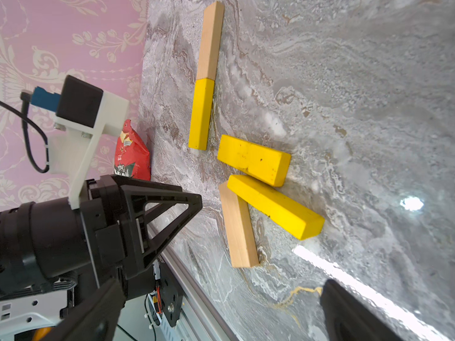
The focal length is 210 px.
Q1. Please say whether the stem seen at 203,115 lies to the right of the robot's hand. Return a boolean.
A1. false

Q2. How far does the arm still need to advance before the fingertips are even with the stem seen at 203,115?
A2. 22.7cm

